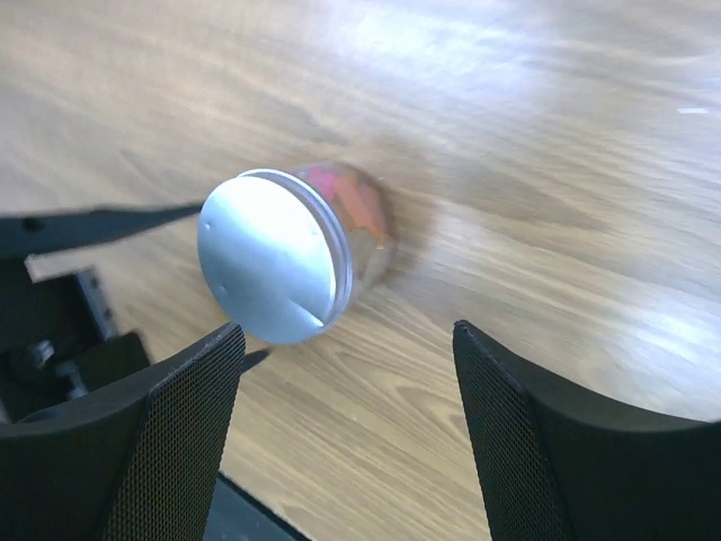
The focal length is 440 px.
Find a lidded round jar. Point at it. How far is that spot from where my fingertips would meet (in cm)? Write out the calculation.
Where the fingertips would meet: pixel (345, 331), depth ~ 14.9 cm
Lidded round jar: pixel (272, 272), depth ~ 20.5 cm
Forward = object depth - fingertip depth = 20.5 - 14.9 = 5.6 cm
Right of the fingertips ~ -3.6 cm
Down from the fingertips ~ -2.0 cm
Total distance = sqrt(forward**2 + right**2 + down**2) = sqrt(5.6**2 + (-3.6)**2 + (-2.0)**2) = 7.0 cm
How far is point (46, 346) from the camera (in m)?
0.22
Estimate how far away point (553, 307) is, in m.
0.22
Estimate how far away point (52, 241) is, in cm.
20.1
